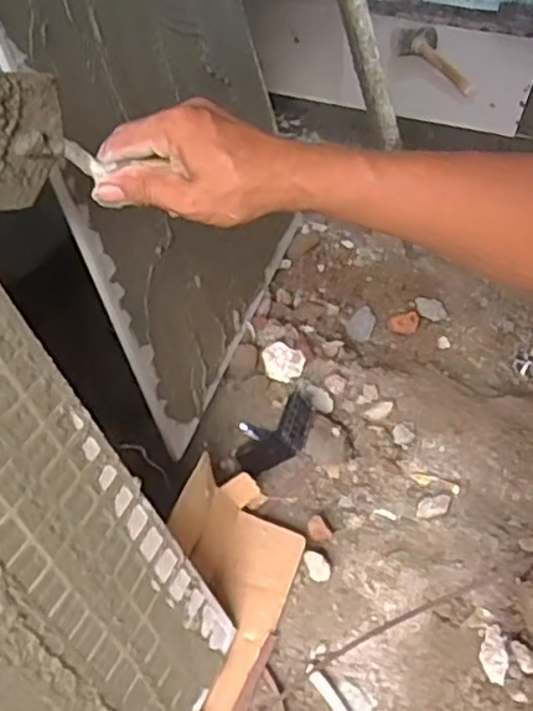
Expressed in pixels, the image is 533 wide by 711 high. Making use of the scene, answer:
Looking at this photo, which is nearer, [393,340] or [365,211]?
[365,211]

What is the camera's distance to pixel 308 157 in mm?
405

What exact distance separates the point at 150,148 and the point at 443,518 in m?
0.49

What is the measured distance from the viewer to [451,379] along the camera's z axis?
91.1 cm

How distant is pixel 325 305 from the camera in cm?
101.2

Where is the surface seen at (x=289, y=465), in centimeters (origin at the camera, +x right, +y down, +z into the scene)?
(2.8, 11.6, 79.5)

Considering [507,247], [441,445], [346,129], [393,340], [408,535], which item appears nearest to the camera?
[507,247]

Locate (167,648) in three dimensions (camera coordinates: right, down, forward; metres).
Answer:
(-0.071, 0.217, 0.585)

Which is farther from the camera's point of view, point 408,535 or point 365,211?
point 408,535

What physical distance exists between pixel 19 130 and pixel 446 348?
0.70 metres

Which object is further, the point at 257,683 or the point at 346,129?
the point at 346,129

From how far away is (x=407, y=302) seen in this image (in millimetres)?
1051

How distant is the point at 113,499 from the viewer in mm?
538

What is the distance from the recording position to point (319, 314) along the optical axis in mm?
993

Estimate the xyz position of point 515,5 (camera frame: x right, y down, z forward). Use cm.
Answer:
(68.1, -95.7, 172.7)

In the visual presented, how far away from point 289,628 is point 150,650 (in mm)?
140

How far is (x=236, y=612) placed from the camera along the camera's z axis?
0.67m

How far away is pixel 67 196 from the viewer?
1.926 ft

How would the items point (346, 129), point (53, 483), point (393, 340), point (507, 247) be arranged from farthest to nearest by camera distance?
1. point (346, 129)
2. point (393, 340)
3. point (53, 483)
4. point (507, 247)

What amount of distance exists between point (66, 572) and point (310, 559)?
0.25 metres

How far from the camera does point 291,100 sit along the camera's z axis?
1.42m

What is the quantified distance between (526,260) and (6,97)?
32.0 cm

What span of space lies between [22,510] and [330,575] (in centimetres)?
31.2
